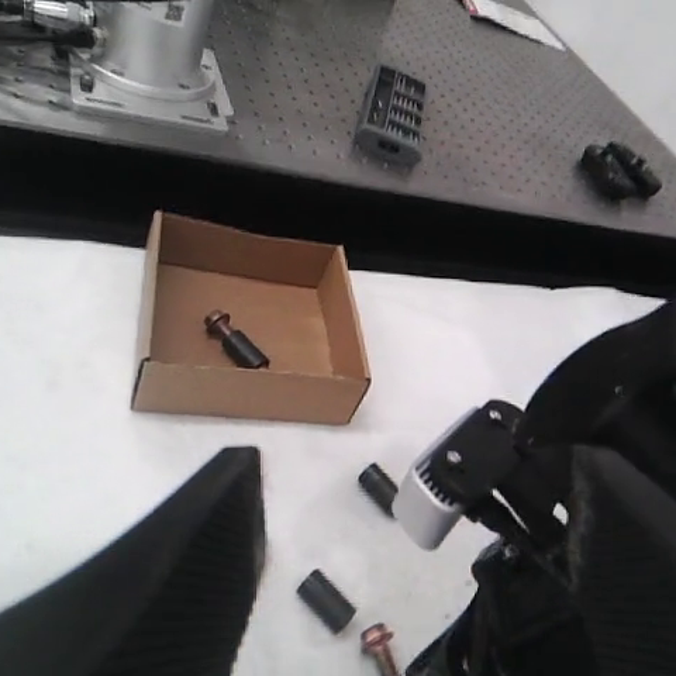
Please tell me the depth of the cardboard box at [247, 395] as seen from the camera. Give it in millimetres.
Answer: 467 mm
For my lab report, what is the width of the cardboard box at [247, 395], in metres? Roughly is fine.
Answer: 0.15 m
